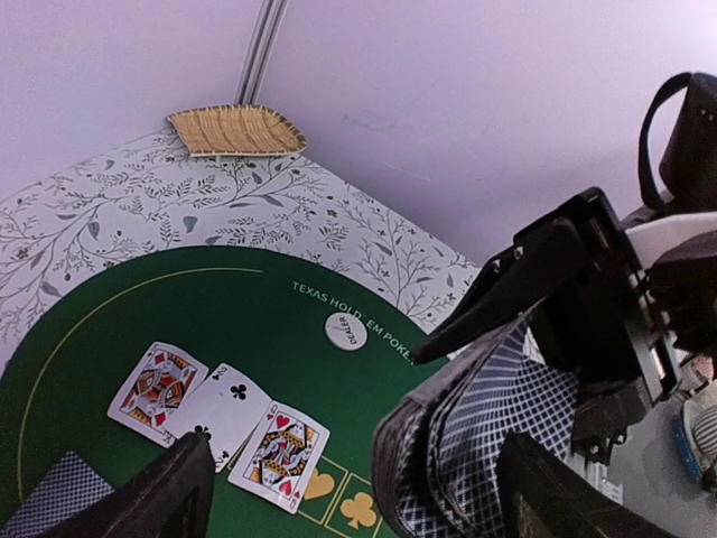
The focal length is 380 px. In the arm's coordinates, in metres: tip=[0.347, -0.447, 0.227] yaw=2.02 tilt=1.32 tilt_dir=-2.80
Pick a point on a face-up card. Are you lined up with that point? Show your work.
Face-up card: pixel (225, 409)
Spot straight below the gripper: (356, 456)
Offset right in the picture: about -0.031 m
Offset up in the picture: about 0.099 m
Picture right, in the arm's axes = (cos(yaw), sin(yaw)) = (cos(2.02), sin(2.02)) = (-0.434, 0.901)
Picture up, in the arm's axes = (-sin(yaw), cos(yaw)) = (-0.901, -0.434)
Move = offset right * picture right + offset up * picture up = -0.031 * (-0.434, 0.901) + 0.099 * (-0.901, -0.434) = (-0.076, -0.071) m
New position = tip + move = (0.347, -0.447) + (-0.076, -0.071) = (0.271, -0.518) m
Length of the move = sqrt((-0.076)^2 + (-0.071)^2) = 0.104 m
Lined up (within 0.02 m)? 0.104 >= 0.02, so no
